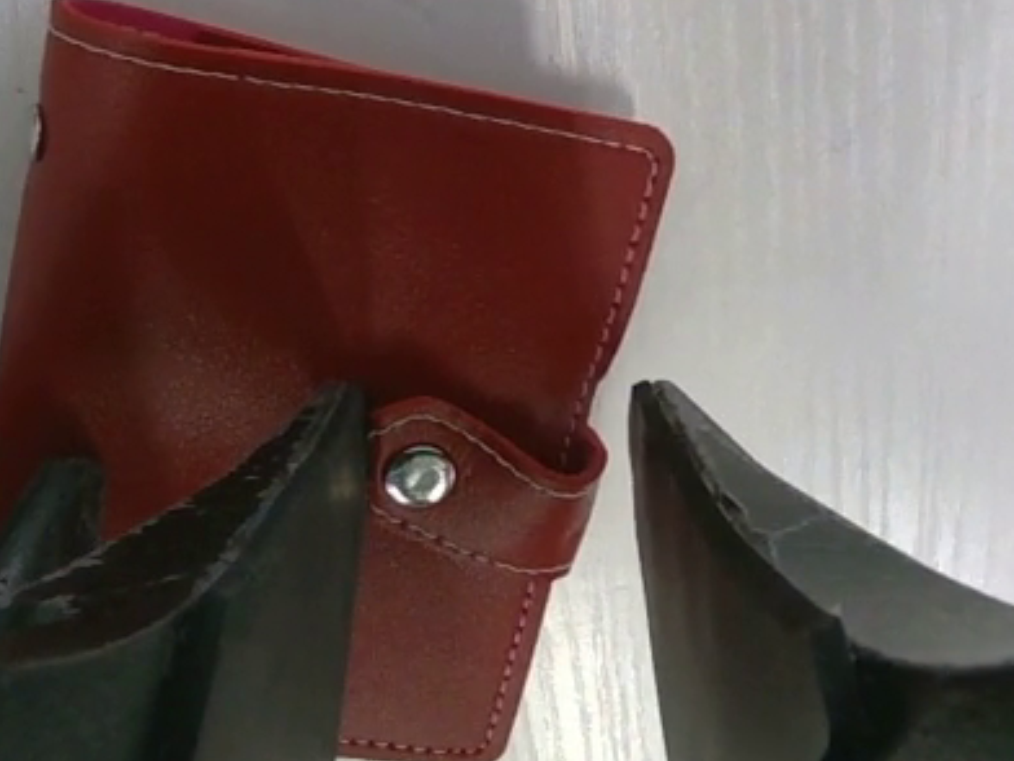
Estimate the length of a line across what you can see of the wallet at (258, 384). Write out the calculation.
Real size ≈ 8.1 cm
Opposite edges: (4, 325), (602, 464)
Size in the image = √((602 - 4)² + (464 - 325)²) = 614 px
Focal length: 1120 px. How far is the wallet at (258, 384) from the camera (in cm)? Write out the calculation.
Distance from the camera = focal length · real size / size in the image = 1120 · 8.1 / 614 = 14.8 cm
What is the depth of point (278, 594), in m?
0.09
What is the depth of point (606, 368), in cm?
15.4
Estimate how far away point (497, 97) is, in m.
0.14
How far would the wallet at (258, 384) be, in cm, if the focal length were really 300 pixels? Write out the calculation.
Distance from the camera = focal length · real size / size in the image = 300 · 8.1 / 614 = 4.0 cm
